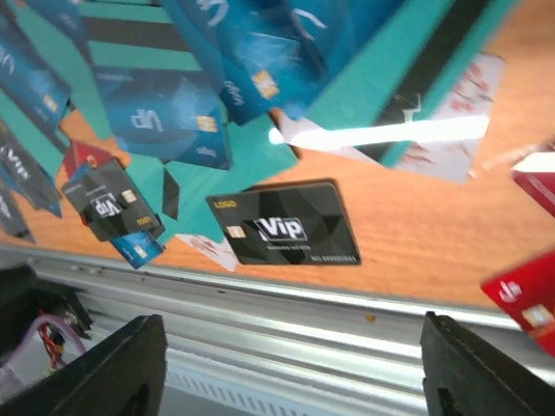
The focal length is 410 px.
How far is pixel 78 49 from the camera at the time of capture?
0.750 ft

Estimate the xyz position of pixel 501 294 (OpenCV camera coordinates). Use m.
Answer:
(0.106, 0.041, 0.190)

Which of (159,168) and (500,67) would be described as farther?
(159,168)

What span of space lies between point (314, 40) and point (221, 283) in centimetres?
20.0

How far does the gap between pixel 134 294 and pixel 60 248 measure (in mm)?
91

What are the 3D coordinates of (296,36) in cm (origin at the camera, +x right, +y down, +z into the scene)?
(0.8, -6.9, 16.2)

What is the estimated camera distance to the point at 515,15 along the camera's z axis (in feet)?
0.423

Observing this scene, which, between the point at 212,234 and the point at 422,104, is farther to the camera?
the point at 212,234

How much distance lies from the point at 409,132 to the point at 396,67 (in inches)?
1.08

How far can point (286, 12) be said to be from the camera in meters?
0.158

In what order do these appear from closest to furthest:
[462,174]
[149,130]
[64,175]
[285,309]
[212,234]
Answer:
[462,174]
[149,130]
[212,234]
[285,309]
[64,175]

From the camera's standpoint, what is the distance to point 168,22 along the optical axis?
186mm

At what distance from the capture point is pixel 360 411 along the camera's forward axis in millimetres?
292

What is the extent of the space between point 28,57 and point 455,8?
251mm

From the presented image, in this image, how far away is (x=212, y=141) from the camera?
0.216 m

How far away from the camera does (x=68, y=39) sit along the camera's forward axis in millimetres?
229

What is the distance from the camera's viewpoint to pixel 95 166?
0.943 feet

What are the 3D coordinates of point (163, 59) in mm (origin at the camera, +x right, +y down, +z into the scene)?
(-56, -73, 200)

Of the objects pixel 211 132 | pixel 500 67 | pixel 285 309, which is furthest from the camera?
pixel 285 309

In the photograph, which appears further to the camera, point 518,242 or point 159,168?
point 159,168

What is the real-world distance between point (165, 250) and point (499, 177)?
23.0 centimetres

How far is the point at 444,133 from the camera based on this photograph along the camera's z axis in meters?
0.161

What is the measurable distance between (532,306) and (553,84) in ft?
0.340
